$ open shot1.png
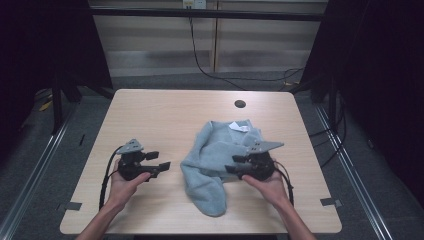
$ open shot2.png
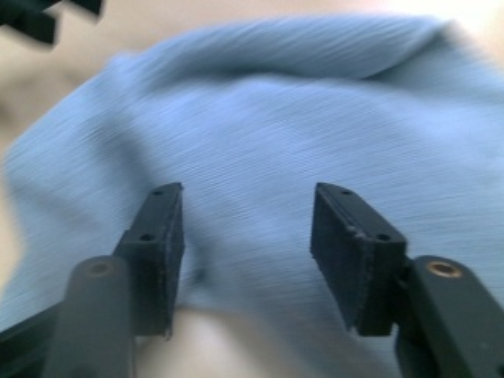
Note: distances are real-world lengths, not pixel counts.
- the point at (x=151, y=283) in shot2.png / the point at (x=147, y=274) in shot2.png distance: 2 millimeters
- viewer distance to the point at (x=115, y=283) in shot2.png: 58 millimeters
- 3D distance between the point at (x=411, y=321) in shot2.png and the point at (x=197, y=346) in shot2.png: 117 millimeters
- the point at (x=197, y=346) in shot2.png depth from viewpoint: 159 millimeters
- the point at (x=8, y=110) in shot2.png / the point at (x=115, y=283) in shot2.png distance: 319 millimeters
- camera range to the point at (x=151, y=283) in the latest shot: 69 millimeters
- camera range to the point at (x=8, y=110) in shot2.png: 292 millimeters
